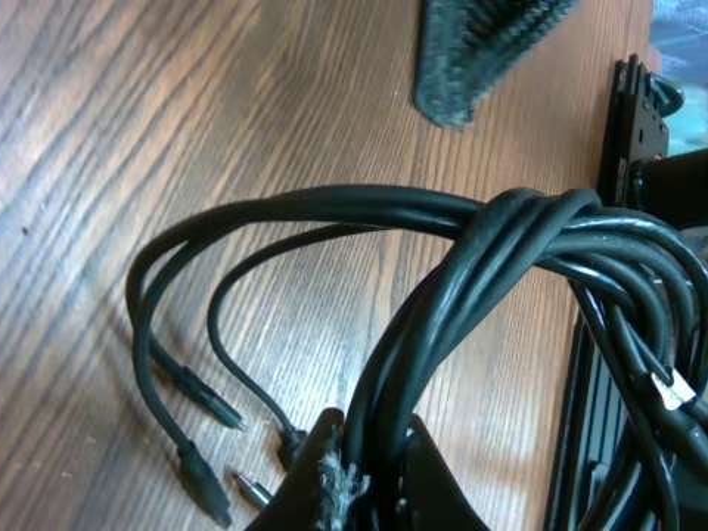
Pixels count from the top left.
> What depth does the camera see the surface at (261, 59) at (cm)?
23.4 cm
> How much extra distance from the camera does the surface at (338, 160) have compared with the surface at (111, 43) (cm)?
6.1 cm
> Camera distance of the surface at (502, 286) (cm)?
7.9 cm
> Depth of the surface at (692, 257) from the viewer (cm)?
10.1 cm
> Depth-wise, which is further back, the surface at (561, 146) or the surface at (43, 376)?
the surface at (561, 146)
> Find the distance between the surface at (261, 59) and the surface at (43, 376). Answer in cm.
16.4 cm
